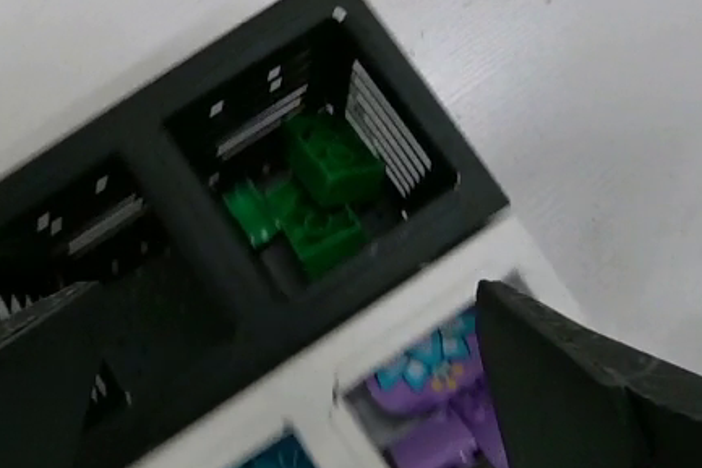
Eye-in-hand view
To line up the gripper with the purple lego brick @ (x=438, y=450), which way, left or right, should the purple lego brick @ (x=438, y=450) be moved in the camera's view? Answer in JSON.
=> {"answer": "left"}
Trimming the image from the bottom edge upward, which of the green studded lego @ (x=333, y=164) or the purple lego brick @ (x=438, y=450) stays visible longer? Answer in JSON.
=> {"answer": "the green studded lego"}
